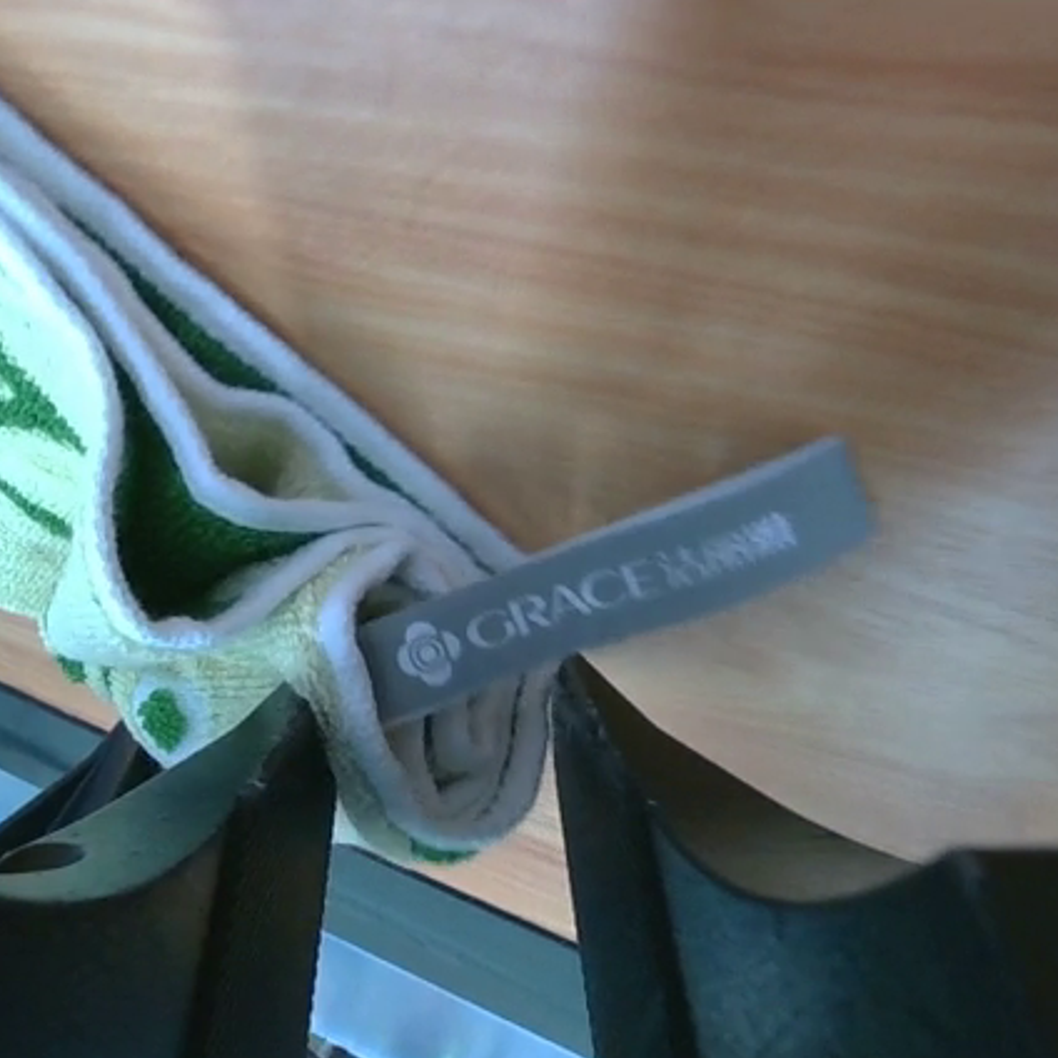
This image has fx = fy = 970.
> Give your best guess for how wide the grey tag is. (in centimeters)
The grey tag: about 1.3 centimetres.
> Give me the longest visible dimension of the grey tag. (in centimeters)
It measures roughly 6.0 centimetres.
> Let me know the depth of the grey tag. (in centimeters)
Maybe 10.3 centimetres.
